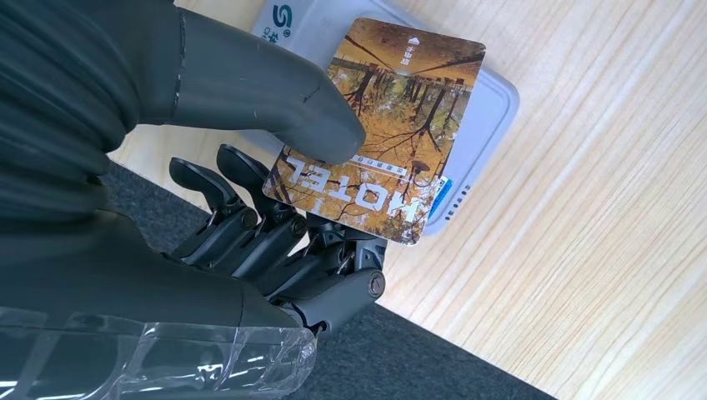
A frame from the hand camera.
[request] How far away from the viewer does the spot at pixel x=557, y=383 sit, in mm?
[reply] I'd say 248 millimeters.
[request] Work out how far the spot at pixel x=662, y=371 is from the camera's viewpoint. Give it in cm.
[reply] Approximately 25 centimeters.
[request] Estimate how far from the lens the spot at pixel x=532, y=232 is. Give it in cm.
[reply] Its depth is about 22 centimeters.
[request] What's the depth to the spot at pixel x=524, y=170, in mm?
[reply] About 211 millimeters.
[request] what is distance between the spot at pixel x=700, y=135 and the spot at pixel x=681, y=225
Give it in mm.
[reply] Around 55 millimeters.
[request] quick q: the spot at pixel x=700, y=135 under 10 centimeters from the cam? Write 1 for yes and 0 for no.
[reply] 0
